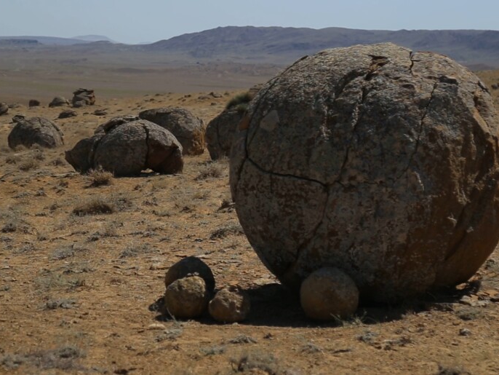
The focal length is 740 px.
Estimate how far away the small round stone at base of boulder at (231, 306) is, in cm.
614.5
